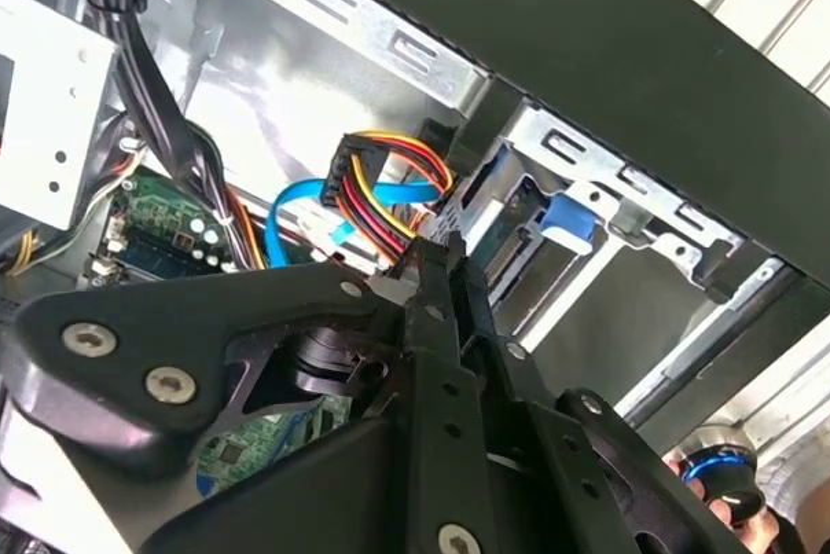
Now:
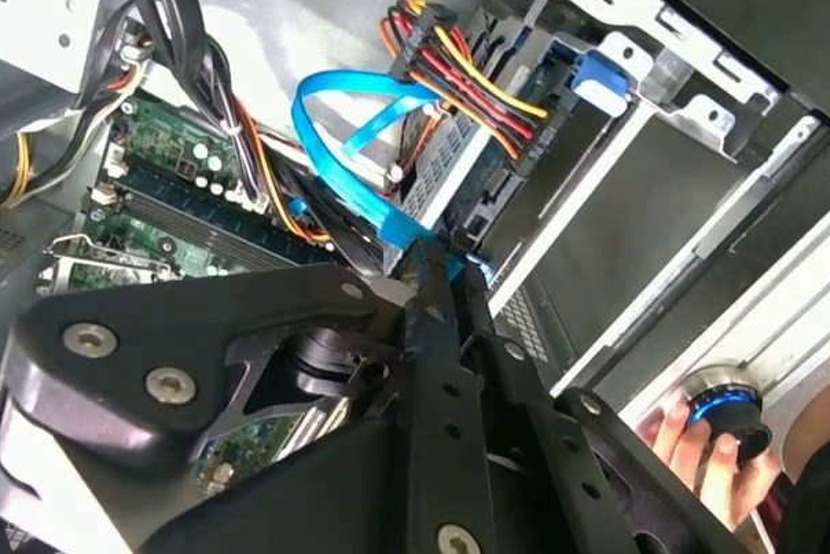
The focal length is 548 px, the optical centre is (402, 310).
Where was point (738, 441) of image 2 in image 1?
[731, 507]
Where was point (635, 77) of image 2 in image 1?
[602, 216]
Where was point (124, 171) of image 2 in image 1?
[123, 245]
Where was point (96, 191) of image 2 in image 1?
[97, 263]
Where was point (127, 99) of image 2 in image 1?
[127, 178]
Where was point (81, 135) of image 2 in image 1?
[82, 212]
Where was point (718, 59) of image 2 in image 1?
[679, 210]
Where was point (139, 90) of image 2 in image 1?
[139, 167]
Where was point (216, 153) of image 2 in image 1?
[212, 226]
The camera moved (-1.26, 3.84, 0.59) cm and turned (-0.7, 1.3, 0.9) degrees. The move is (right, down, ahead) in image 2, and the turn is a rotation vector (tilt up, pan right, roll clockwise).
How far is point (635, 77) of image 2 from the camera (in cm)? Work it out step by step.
Match in image 1: (602, 216)
Lens distortion: small
With the camera's turn undone = (602, 216) rotated by (0.7, -1.3, -0.9) degrees = (587, 207)
Parallax in y = 207 − 77 = 130 px
Pixels from centre = 207 − 310 = -103 px
Depth = (focal length × move down − pixels from centre × move ahead) ÷ parallax = (548 × 3.84 − (-103) × 0.59) ÷ 130 = (2104.32 − (-60.77)) ÷ 130 = 2165.09 ÷ 130 = 16.7 cm
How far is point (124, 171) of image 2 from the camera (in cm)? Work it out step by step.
Match in image 1: (123, 245)
Lens distortion: small
With the camera's turn undone = (123, 245) rotated by (0.7, -1.3, -0.9) degrees = (106, 242)
Parallax in y = 242 − 171 = 71 px
Pixels from centre = 242 − 310 = -68 px
Depth = (focal length × move down − pixels from centre × move ahead) ÷ parallax = (548 × 3.84 − (-68) × 0.59) ÷ 71 = (2104.32 − (-40.12)) ÷ 71 = 2144.44 ÷ 71 = 30.2 cm
